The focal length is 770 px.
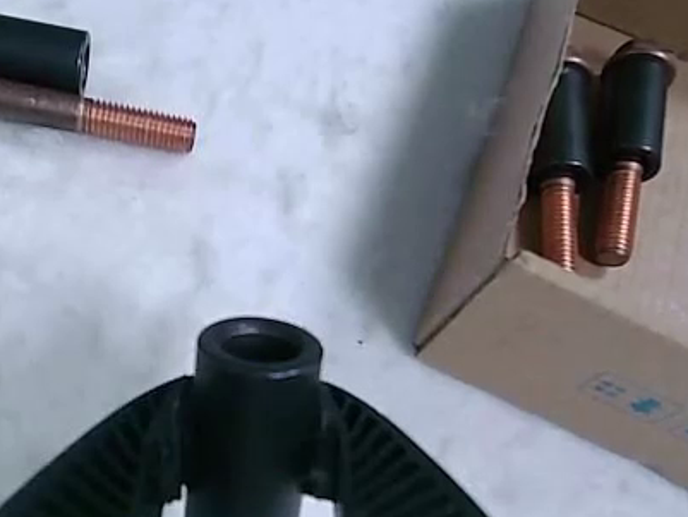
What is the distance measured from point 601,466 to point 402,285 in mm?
64

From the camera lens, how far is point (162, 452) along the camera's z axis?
0.108 m

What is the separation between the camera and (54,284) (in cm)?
17.8

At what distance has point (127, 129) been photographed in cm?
19.4

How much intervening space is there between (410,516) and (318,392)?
0.099 ft

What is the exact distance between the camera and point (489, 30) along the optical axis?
262 mm

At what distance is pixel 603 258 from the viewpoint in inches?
8.15

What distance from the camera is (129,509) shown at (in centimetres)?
9.4

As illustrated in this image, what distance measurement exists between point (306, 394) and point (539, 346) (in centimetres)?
6.4

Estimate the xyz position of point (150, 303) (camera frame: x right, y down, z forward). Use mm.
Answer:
(-46, 11, 182)

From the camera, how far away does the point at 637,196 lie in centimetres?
21.3

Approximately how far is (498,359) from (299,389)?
0.225 ft

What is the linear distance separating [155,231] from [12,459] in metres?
0.065

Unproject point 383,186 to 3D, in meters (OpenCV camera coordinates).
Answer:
(0.011, -0.020, 0.218)

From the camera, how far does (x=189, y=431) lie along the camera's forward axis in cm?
12.1

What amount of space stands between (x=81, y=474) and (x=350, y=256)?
0.367ft

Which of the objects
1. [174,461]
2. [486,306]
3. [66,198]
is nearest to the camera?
[174,461]

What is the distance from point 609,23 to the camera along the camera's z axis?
25.9cm

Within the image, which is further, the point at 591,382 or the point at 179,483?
the point at 591,382

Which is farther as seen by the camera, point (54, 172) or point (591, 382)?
point (54, 172)

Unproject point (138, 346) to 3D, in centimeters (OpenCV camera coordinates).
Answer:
(-4.8, 2.0, 17.5)

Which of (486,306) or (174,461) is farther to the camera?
(486,306)

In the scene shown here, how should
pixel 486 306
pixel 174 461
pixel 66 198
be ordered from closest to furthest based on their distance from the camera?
pixel 174 461 < pixel 486 306 < pixel 66 198
